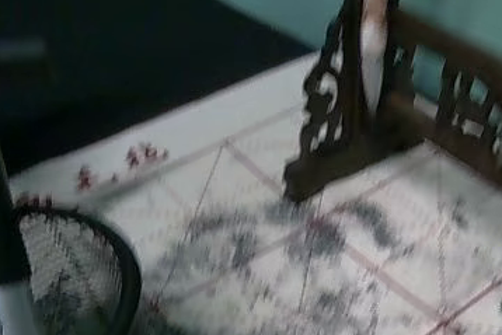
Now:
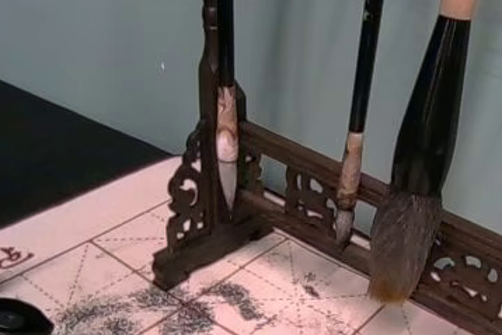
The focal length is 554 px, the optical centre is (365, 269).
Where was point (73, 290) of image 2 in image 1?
[203, 195]
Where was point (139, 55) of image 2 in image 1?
out of view
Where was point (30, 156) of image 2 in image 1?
[177, 47]
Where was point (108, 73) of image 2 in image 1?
out of view
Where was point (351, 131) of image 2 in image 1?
out of view
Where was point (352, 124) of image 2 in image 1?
out of view
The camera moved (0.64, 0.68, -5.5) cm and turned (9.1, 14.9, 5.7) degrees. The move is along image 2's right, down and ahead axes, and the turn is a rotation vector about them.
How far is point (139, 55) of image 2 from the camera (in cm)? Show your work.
In image 1: out of view, so can't triangulate
Depth ≈ 48.0 cm
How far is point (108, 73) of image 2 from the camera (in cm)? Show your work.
In image 1: out of view, so can't triangulate
Depth ≈ 51.0 cm
